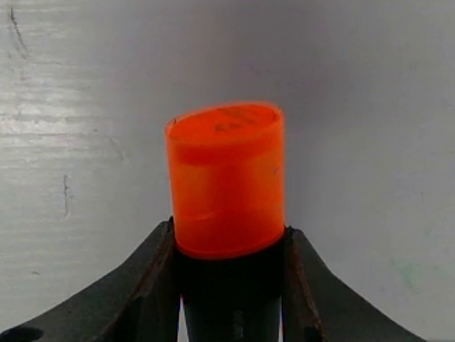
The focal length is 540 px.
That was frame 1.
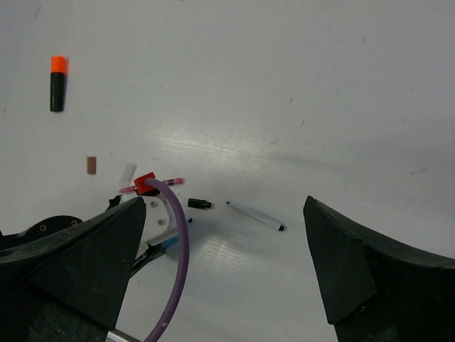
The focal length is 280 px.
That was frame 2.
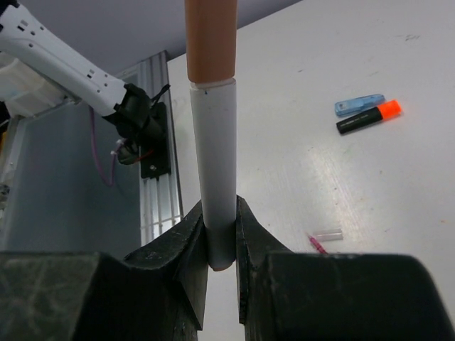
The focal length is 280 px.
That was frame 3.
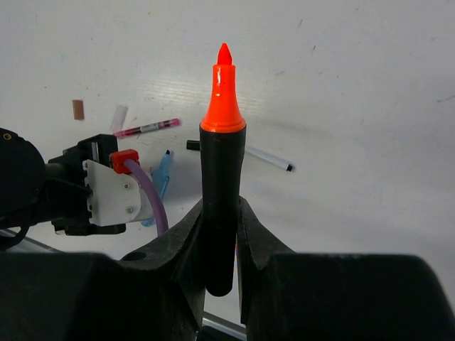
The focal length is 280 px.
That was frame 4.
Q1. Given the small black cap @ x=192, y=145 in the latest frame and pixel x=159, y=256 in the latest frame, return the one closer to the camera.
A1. pixel x=159, y=256 in the latest frame

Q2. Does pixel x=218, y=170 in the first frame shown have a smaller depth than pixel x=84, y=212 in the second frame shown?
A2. yep

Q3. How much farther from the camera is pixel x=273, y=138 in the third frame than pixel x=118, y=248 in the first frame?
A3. 13.7 inches

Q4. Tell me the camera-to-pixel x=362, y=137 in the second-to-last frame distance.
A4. 19.2 inches

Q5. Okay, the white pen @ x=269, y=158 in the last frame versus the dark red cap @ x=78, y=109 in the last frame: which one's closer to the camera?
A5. the white pen

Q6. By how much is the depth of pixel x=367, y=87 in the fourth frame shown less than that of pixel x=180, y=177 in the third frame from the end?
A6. 4.7 inches

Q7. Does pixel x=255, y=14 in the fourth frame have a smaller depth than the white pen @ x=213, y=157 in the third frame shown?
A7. nope

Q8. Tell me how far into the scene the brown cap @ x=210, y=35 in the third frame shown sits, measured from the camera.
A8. 2.7 inches

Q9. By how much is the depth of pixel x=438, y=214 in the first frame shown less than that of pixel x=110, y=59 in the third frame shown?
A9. 22.2 inches

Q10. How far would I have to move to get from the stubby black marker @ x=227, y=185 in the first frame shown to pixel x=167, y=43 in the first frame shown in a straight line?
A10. 2.7 inches

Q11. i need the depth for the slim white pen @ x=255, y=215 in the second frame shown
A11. 15.2 inches

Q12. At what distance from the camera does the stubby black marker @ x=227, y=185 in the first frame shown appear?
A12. 4.7 inches

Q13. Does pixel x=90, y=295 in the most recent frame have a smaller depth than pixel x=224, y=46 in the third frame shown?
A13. yep

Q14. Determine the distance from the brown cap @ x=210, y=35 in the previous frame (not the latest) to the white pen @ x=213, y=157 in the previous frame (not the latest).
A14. 1.5 inches

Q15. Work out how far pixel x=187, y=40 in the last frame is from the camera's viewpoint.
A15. 14.9 inches

